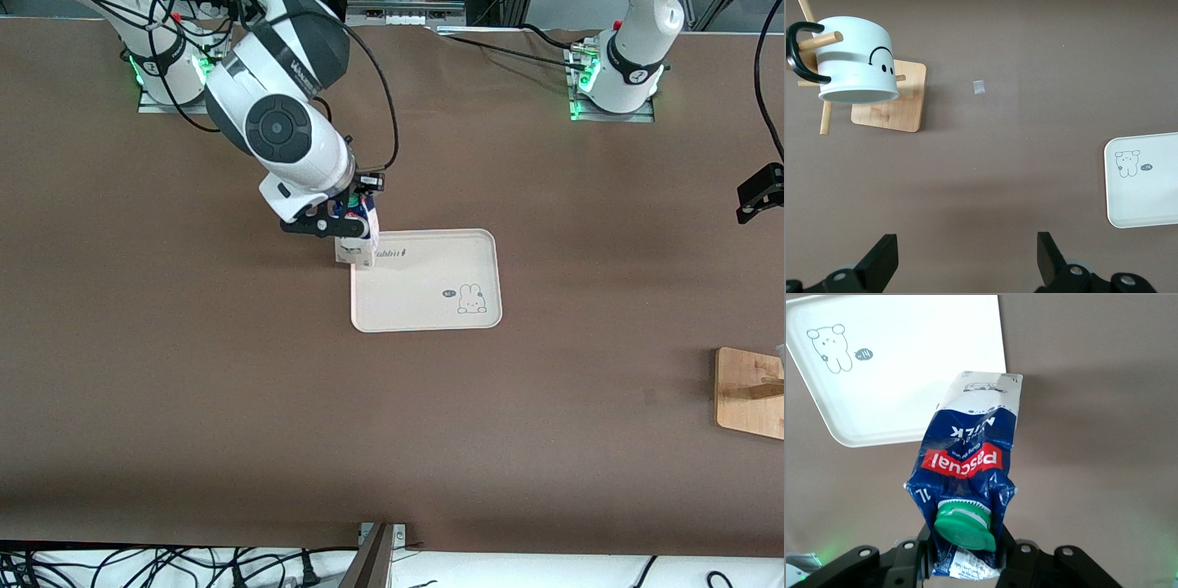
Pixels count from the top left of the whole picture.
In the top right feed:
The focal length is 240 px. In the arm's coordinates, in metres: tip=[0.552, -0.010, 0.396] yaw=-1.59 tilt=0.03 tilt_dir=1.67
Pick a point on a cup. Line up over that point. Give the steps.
Cup: pixel (856, 61)
Spot straight below the gripper: (983, 159)
Offset right in the image ≈ -0.136 m
Offset up in the image ≈ 0.154 m
Image right, in the arm's axes = (cos(yaw), sin(yaw)) = (cos(-1.59), sin(-1.59)) = (-0.019, -1.000)
Image up, in the arm's axes = (-sin(yaw), cos(yaw)) = (1.000, -0.019)
Move = offset right · image right + offset up · image up = -0.136 · (-0.019, -1.000) + 0.154 · (1.000, -0.019) = (0.157, 0.133) m
New position = tip + move = (0.552, -0.010) + (0.157, 0.133) = (0.709, 0.123) m
Length of the move = √(0.157² + 0.133²) = 0.206 m
Lined up before moving (within 0.02 m)? 0.206 ≥ 0.02, so no
